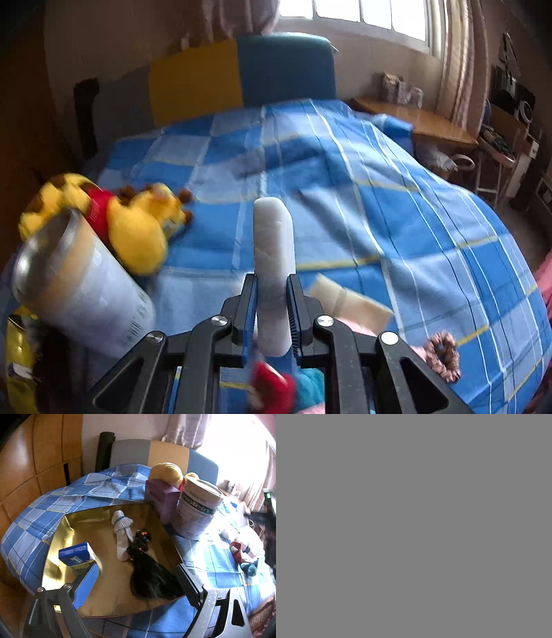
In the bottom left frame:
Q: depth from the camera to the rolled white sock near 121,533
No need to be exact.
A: The rolled white sock near 121,533 appears at a camera distance of 25 cm.
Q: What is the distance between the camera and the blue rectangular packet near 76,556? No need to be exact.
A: The distance between the camera and the blue rectangular packet near 76,556 comes out to 18 cm.
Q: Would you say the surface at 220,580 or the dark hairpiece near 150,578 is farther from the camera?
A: Between the surface at 220,580 and the dark hairpiece near 150,578, the object deeper in the scene is the surface at 220,580.
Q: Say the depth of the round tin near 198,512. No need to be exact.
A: The photo places the round tin near 198,512 at a depth of 24 cm.
